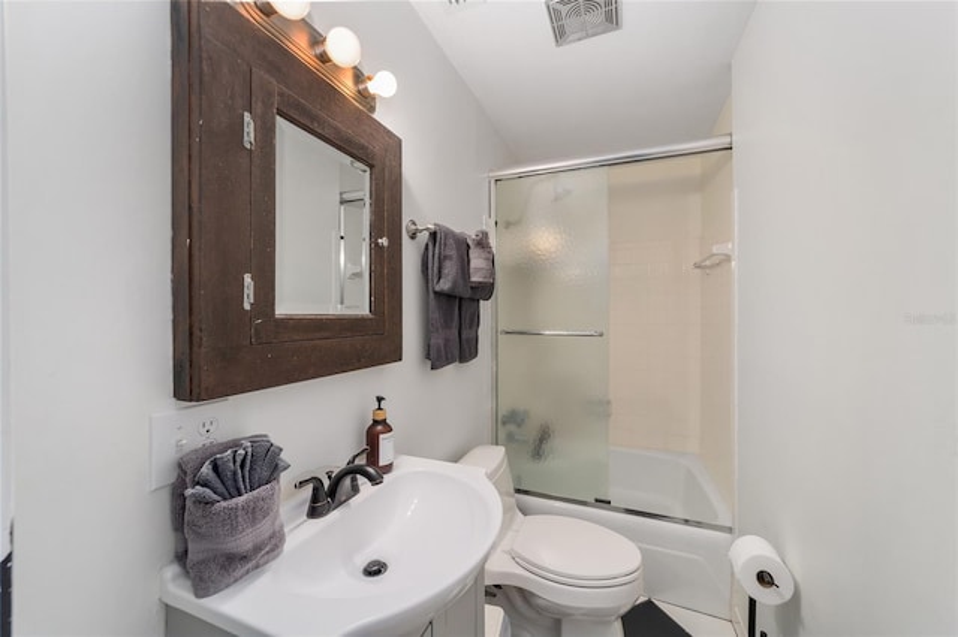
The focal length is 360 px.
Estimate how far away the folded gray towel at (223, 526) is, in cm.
59.6
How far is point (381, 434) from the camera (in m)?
0.984
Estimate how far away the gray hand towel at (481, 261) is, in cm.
140.6
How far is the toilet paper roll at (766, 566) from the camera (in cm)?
103.5
